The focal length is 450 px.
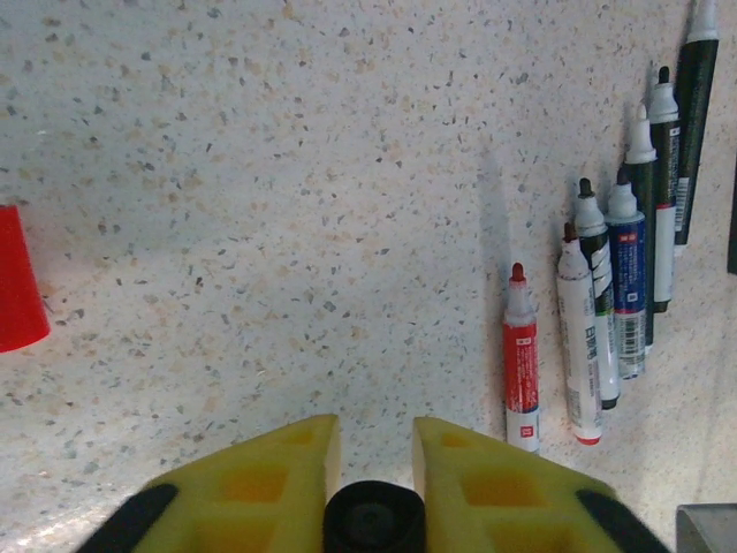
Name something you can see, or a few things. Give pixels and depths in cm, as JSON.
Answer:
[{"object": "black cap", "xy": [372, 521], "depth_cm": 7.3}]

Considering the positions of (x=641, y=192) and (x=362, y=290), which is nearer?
(x=362, y=290)

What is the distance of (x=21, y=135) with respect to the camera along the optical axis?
102 millimetres

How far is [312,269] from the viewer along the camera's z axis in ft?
0.49

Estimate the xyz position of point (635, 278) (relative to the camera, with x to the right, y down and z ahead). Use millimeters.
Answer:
(135, 1, 226)

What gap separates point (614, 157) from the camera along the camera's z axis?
0.23 m

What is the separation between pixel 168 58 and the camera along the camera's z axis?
0.374ft

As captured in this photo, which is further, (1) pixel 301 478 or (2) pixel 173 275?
(2) pixel 173 275

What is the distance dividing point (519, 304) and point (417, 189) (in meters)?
0.07

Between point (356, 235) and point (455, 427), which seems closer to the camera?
point (455, 427)

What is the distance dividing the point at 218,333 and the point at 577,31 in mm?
192

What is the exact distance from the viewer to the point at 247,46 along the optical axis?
123mm

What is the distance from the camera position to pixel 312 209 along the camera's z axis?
144 mm

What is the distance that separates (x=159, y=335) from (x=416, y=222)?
9.5cm

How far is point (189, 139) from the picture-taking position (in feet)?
0.40

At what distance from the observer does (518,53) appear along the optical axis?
176 mm

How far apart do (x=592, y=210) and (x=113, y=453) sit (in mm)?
210

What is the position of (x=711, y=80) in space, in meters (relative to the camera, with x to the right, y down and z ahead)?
(0.181, -0.104, 0.235)
